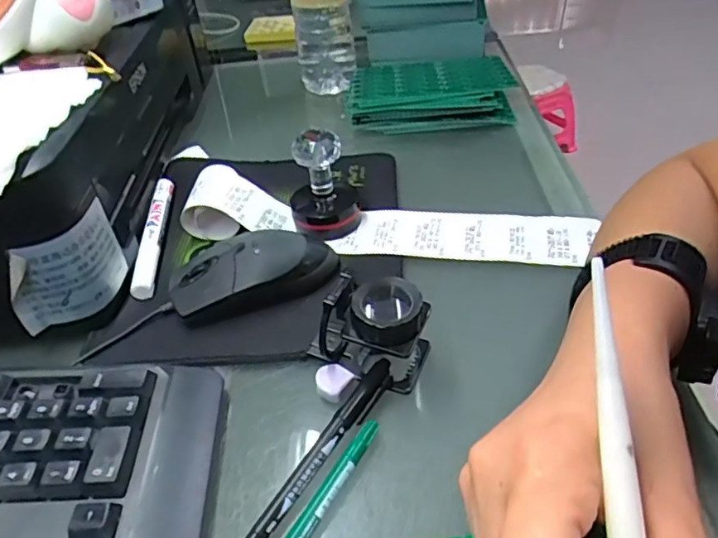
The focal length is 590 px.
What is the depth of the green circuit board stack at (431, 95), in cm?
61.2
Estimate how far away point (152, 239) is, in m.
0.458
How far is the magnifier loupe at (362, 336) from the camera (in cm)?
33.6
